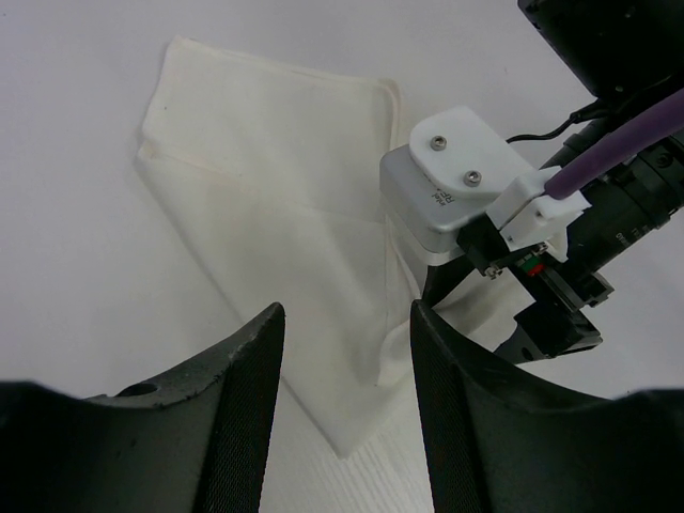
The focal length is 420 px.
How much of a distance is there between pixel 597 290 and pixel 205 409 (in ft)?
0.570

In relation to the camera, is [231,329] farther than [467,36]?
No

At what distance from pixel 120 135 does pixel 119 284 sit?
0.120m

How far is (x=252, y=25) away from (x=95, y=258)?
26.8 centimetres

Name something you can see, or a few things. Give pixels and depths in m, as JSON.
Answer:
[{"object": "napkin", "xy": [290, 214], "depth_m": 0.316}, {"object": "white desk", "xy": [75, 322], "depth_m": 0.245}]

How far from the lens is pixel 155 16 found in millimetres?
369

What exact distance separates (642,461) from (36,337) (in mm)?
286

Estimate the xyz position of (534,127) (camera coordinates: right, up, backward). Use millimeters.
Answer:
(197, 138, -439)

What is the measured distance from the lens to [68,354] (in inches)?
9.33

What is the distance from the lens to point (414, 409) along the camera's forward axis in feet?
0.905

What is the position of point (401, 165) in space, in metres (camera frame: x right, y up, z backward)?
(0.019, 0.034, -0.153)

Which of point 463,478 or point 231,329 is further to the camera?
point 231,329

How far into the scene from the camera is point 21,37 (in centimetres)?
32.2

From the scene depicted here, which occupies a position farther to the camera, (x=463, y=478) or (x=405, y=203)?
(x=405, y=203)

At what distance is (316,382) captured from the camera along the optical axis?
0.267 meters

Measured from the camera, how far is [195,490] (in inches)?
2.62

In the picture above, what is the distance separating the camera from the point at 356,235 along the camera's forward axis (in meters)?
0.322

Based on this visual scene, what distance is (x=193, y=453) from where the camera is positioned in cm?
6.4
